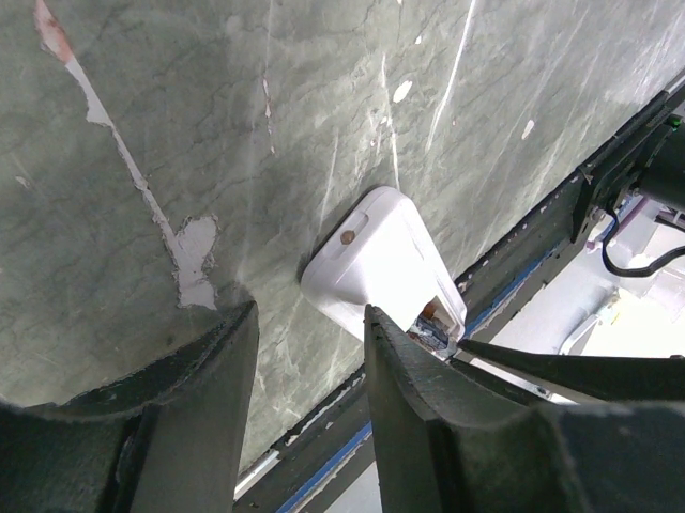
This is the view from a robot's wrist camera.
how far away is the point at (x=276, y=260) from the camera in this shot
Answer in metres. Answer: 0.147 metres.
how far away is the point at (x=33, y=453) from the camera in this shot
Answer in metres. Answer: 0.039 metres.
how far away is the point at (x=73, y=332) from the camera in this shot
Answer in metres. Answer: 0.109 metres.
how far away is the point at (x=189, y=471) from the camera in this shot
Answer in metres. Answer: 0.073 metres.
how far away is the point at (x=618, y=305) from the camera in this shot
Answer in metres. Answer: 0.767 metres.
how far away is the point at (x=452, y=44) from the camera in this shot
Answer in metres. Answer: 0.152 metres.
